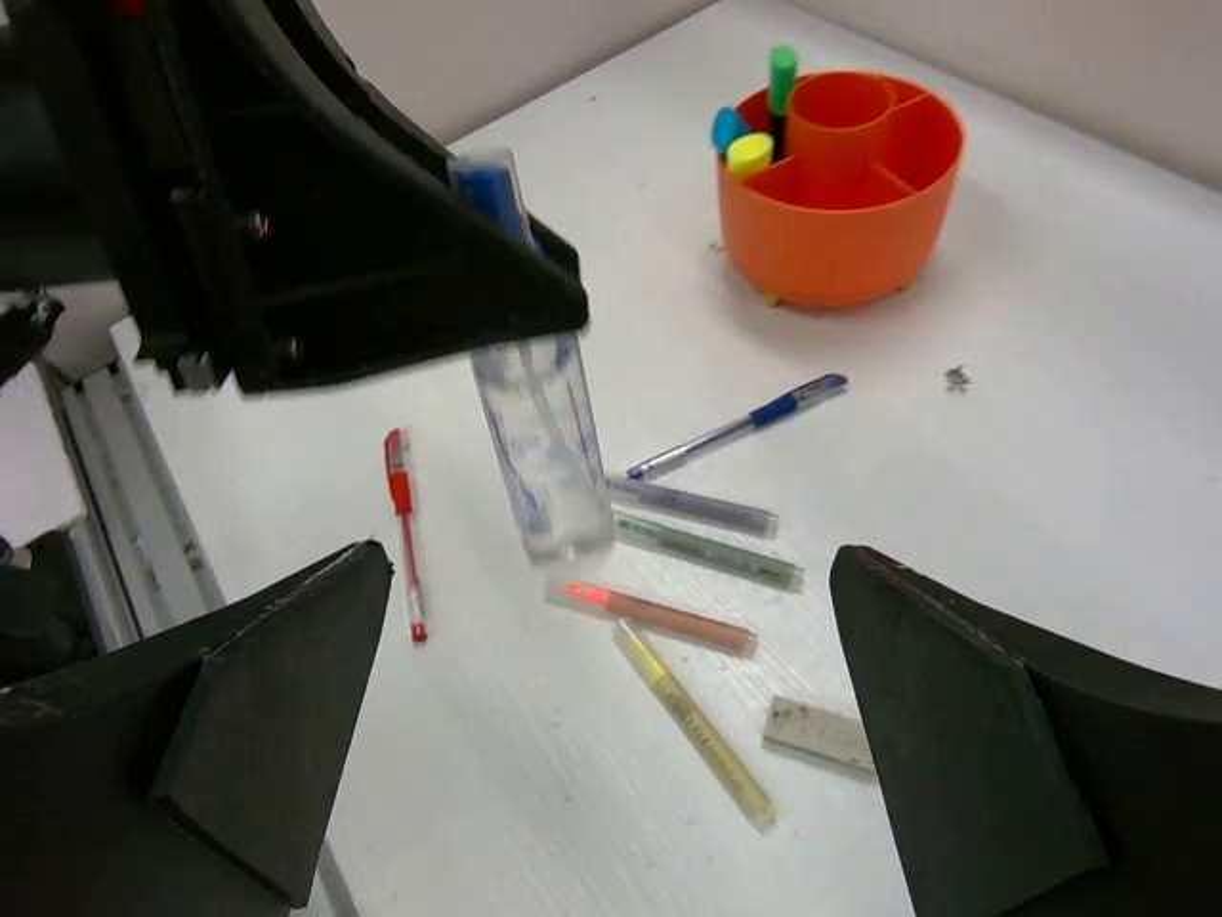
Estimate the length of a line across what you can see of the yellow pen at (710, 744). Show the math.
Real size ≈ 12.0 cm
Opposite edges: (617, 622), (771, 824)
Apparent size = √((771 − 617)² + (824 − 622)²) = 254 px
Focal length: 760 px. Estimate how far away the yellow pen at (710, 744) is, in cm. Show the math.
Distance from the camera = focal length × real size ÷ apparent size = 760 × 12.0 ÷ 254 = 35.9 cm
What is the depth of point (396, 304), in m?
0.176
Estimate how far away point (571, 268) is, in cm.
22.4
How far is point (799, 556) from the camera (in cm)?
41.1
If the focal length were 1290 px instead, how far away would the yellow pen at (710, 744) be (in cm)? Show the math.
Distance from the camera = focal length × real size ÷ apparent size = 1290 × 12.0 ÷ 254 = 60.9 cm
